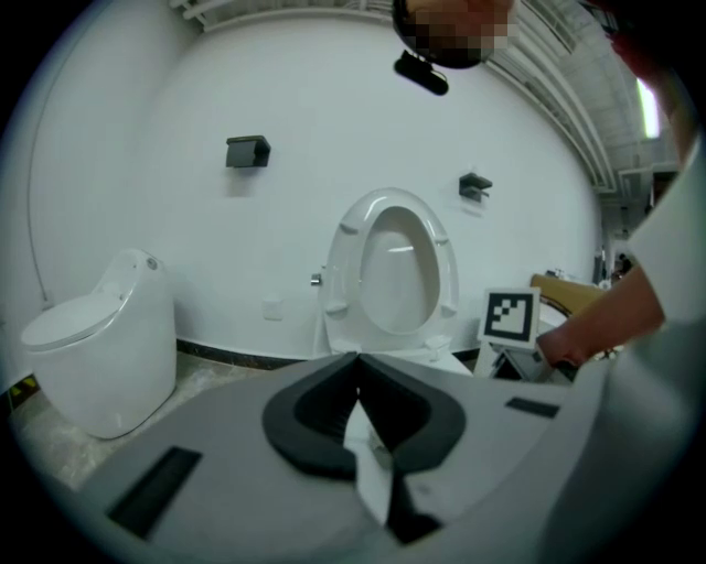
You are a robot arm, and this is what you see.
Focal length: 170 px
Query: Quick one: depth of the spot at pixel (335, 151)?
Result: That's 24.9in.
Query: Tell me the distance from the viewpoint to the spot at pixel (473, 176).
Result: It's 25.7in away.
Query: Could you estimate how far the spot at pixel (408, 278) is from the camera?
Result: 17.3in from the camera.
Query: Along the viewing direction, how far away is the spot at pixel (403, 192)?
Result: Approximately 16.3in.
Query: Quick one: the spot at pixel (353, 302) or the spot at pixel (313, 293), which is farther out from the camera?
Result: It's the spot at pixel (313, 293).
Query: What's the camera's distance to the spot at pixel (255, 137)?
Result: Depth: 18.9in.
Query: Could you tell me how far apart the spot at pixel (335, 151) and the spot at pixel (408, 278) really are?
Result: About 25.4in apart.
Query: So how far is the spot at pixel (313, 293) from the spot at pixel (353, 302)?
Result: About 16.9in.
